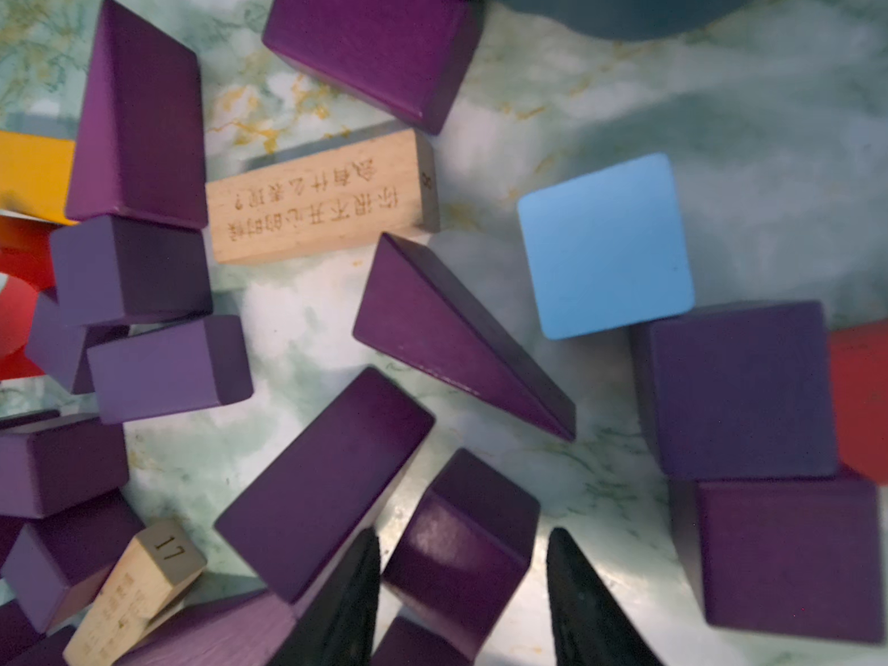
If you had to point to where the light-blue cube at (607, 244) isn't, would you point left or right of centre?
left
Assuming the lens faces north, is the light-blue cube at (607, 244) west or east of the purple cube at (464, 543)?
east
